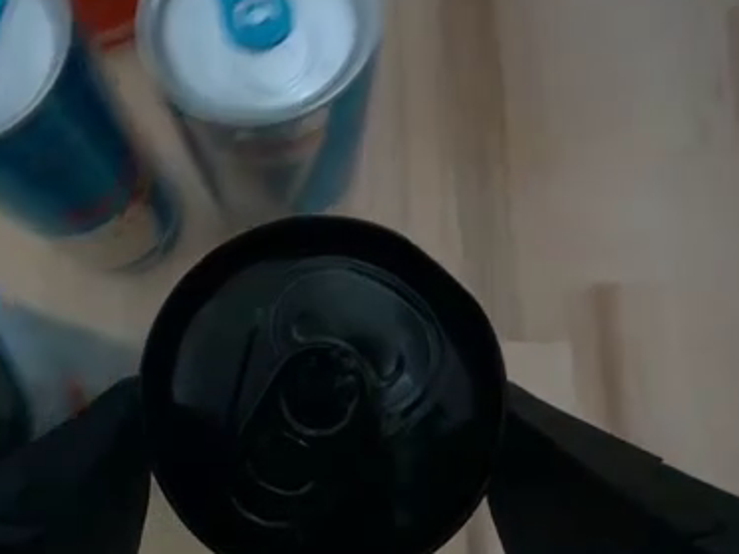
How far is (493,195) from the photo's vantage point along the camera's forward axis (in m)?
0.320

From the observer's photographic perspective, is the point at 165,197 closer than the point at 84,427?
No

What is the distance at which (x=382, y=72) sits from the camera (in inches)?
12.98

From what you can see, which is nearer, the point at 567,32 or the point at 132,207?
the point at 132,207

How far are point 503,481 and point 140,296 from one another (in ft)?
0.622

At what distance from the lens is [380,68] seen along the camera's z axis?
0.330 m

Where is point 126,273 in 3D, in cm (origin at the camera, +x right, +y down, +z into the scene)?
(-9.8, -0.2, 24.8)

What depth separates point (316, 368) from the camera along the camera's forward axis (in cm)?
9.0

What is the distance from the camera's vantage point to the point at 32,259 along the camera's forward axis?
0.248m

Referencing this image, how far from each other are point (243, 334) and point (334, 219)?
0.022 m

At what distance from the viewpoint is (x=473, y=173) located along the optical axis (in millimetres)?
322

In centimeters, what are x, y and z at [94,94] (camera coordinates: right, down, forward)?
(-6.8, -4.5, 15.2)

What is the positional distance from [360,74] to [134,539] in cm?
10.0

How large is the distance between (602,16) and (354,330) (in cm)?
30.9

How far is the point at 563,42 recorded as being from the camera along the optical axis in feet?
1.117

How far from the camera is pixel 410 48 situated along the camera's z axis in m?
0.334

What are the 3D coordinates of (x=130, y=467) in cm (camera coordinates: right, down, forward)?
(-3.2, 2.5, 8.0)

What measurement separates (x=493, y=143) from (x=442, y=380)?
24.9 centimetres

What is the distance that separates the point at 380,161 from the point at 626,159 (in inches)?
4.60

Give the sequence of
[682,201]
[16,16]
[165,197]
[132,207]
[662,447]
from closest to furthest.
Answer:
[16,16], [132,207], [165,197], [662,447], [682,201]

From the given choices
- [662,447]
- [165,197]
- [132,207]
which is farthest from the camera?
[662,447]

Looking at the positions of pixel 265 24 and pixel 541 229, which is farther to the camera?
pixel 541 229

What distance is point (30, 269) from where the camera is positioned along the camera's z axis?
0.810 ft
